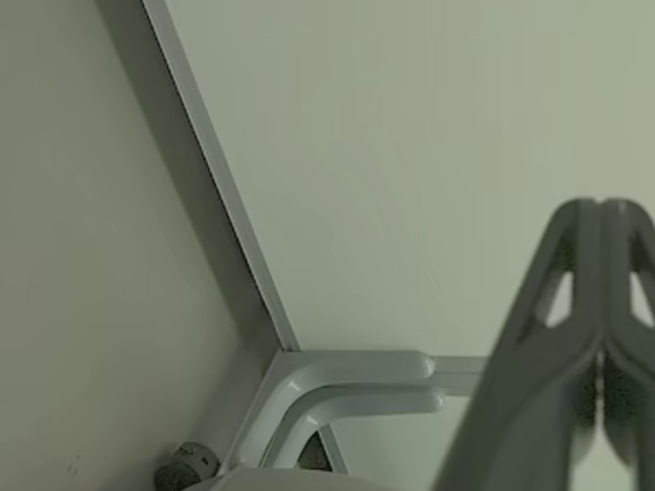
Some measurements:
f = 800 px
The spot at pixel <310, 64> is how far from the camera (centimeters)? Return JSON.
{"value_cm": 76.4}

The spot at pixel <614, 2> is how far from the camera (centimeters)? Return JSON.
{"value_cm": 62.3}

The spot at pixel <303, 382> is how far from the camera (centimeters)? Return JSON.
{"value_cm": 98.6}

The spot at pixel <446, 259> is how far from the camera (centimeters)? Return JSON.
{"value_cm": 84.8}

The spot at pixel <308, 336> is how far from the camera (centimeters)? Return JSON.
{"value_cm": 96.7}

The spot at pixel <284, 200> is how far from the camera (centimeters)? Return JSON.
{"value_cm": 86.1}

